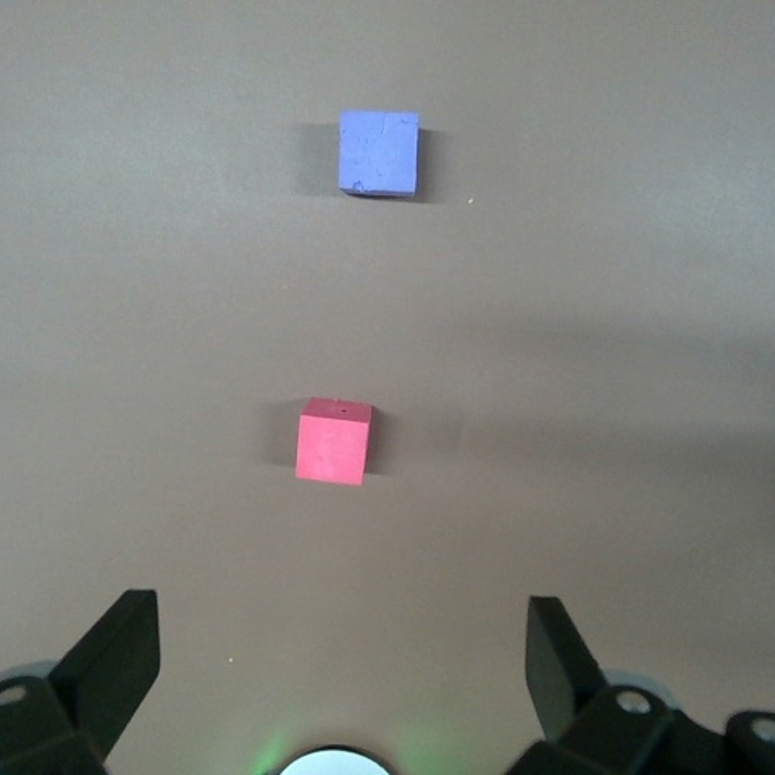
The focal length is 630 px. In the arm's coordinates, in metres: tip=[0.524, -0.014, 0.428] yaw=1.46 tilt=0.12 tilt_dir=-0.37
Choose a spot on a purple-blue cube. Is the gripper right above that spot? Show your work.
Purple-blue cube: at (378, 154)
Where the gripper would land: (385, 366)
Offset right in the image: about -0.001 m
Offset up in the image: about 0.179 m
Image right, in the arm's axes = (cos(yaw), sin(yaw)) = (cos(1.46), sin(1.46)) = (0.111, 0.994)
Image up, in the arm's axes = (-sin(yaw), cos(yaw)) = (-0.994, 0.111)
Move = offset right * image right + offset up * image up = -0.001 * (0.111, 0.994) + 0.179 * (-0.994, 0.111) = (-0.178, 0.019) m
Target = tip + move = (0.524, -0.014) + (-0.178, 0.019) = (0.346, 0.005) m
Length of the move = sqrt((-0.178)^2 + 0.019^2) = 0.179 m
Lined up (within 0.02 m)? 0.179 >= 0.02, so no
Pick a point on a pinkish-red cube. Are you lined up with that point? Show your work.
Pinkish-red cube: at (333, 444)
Where the gripper would land: (385, 366)
Offset right in the image: about -0.046 m
Offset up in the image: about -0.059 m
Image right, in the arm's axes = (cos(yaw), sin(yaw)) = (cos(1.46), sin(1.46)) = (0.111, 0.994)
Image up, in the arm's axes = (-sin(yaw), cos(yaw)) = (-0.994, 0.111)
Move = offset right * image right + offset up * image up = -0.046 * (0.111, 0.994) + (-0.059) * (-0.994, 0.111) = (0.054, -0.052) m
Target = tip + move = (0.524, -0.014) + (0.054, -0.052) = (0.578, -0.066) m
Length of the move = sqrt(0.054^2 + (-0.052)^2) = 0.075 m
Lined up (within 0.02 m)? 0.075 >= 0.02, so no
